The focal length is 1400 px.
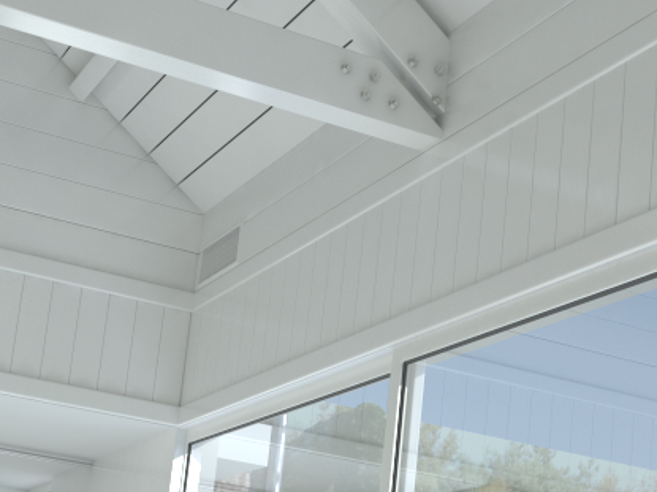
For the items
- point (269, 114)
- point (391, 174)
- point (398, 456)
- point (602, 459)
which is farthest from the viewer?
point (269, 114)

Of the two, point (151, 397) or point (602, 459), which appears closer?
point (602, 459)

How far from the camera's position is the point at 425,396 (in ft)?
14.7

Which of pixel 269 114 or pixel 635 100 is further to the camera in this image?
pixel 269 114

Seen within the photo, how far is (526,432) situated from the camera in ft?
12.8

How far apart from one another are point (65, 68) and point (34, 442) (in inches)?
77.9

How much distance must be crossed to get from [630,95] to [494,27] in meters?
0.87

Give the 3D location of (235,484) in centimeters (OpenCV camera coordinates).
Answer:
(-40, 102, 588)

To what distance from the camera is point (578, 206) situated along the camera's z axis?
12.8ft

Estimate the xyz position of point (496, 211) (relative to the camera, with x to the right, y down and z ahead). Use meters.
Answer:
(0.51, -0.10, 4.31)

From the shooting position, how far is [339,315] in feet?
16.9

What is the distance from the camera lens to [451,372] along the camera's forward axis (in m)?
4.37

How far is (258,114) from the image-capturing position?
19.5 feet

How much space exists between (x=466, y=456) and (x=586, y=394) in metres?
0.59

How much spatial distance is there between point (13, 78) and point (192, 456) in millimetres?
1937

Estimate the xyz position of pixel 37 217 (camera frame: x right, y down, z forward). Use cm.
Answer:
(-134, -13, 646)

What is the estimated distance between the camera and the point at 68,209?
6.53 m

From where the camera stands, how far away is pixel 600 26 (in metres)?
4.03

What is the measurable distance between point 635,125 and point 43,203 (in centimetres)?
346

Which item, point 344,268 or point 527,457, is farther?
point 344,268

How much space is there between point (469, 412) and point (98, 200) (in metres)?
2.92

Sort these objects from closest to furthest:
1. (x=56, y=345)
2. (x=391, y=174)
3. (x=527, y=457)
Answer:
(x=527, y=457)
(x=391, y=174)
(x=56, y=345)

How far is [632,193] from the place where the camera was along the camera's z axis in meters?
3.69
